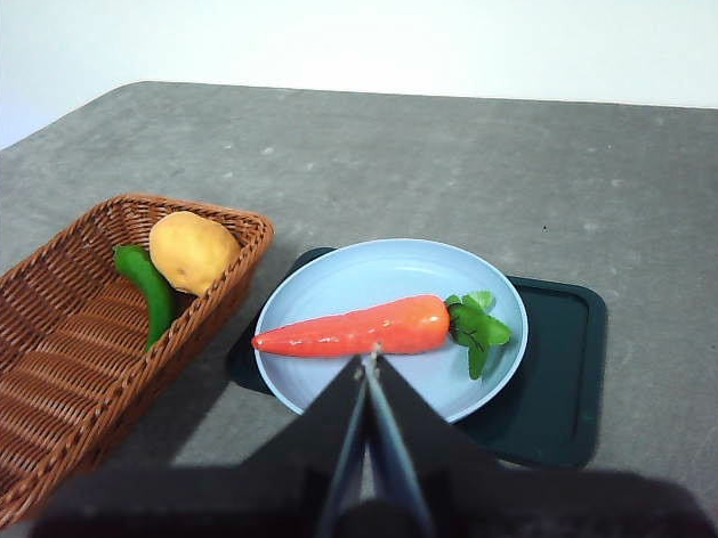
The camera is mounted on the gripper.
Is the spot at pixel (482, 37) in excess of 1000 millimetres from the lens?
no
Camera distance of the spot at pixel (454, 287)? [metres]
about 0.420 metres
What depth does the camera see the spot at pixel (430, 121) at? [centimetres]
about 69.4 centimetres
